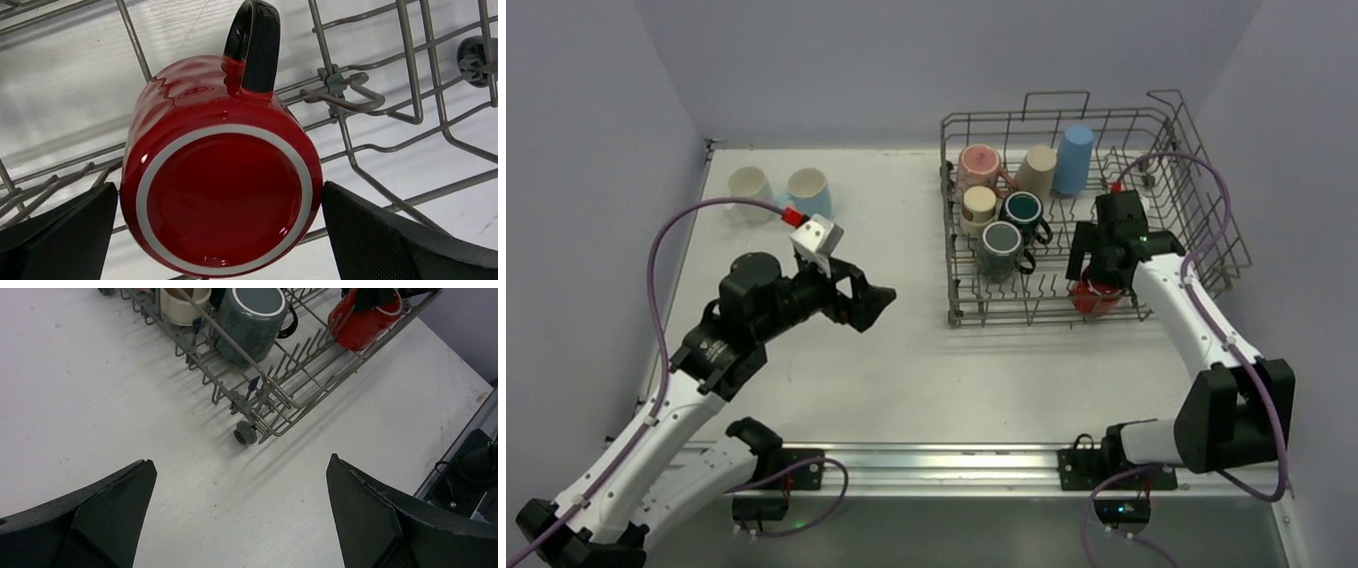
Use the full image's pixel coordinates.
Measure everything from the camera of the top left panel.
Could you work out how far sideways the hand needs to shift to line up with the red cup at column 222, row 179? Report lengths in meters. -> 0.002 m right
How far does the camera sit from the red cup at column 222, row 179? Report lengths in meters. -> 0.135 m
